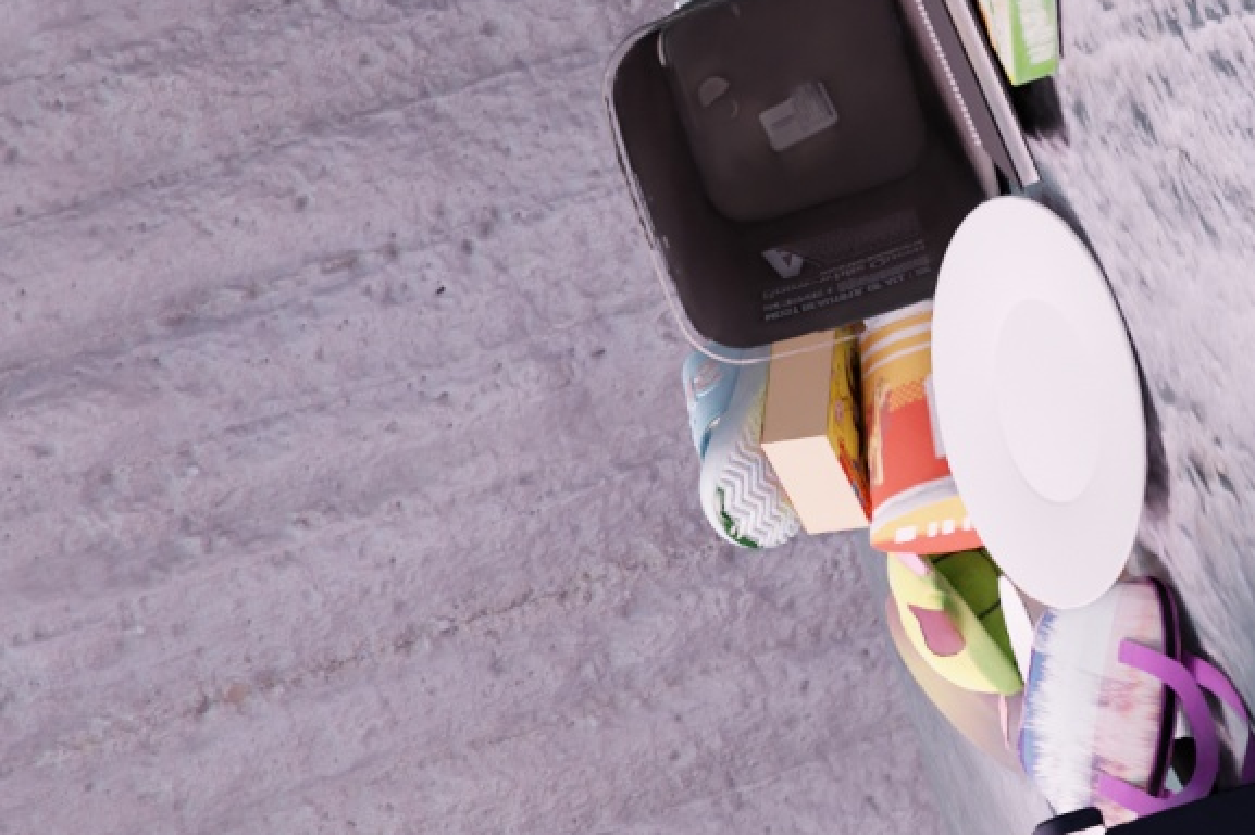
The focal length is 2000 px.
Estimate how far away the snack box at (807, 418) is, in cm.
119.0
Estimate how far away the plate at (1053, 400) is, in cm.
100.4
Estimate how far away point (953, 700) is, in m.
1.457
